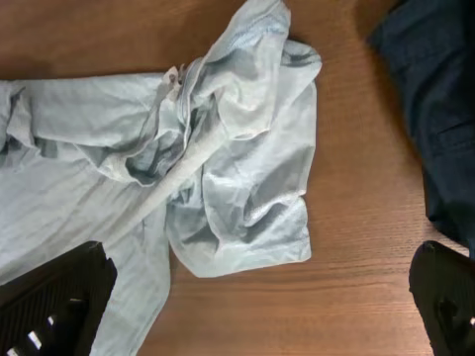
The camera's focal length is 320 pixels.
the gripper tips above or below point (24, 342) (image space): above
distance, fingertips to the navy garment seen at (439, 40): 0.20 meters
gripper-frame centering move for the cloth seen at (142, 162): left by 0.11 meters; down by 0.04 meters
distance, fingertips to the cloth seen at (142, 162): 0.24 meters
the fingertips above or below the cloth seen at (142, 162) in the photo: below
